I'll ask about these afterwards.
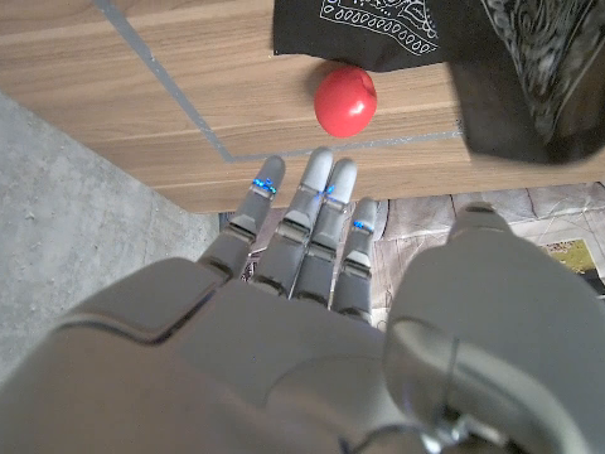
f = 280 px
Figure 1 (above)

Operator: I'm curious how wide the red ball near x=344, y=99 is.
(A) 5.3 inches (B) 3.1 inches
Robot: (B) 3.1 inches
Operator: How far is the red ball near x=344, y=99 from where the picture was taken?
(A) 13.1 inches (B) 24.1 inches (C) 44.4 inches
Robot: (A) 13.1 inches
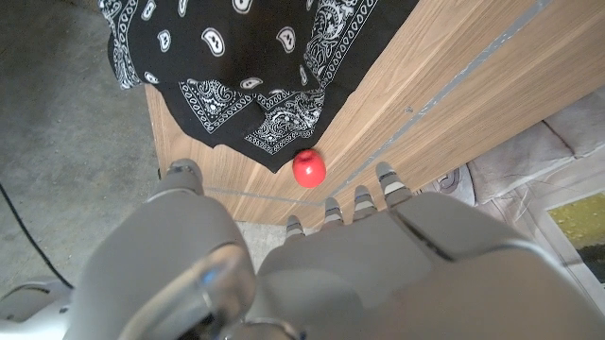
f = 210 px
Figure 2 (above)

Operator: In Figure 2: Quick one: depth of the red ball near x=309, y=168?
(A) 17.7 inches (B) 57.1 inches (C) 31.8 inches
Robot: (A) 17.7 inches
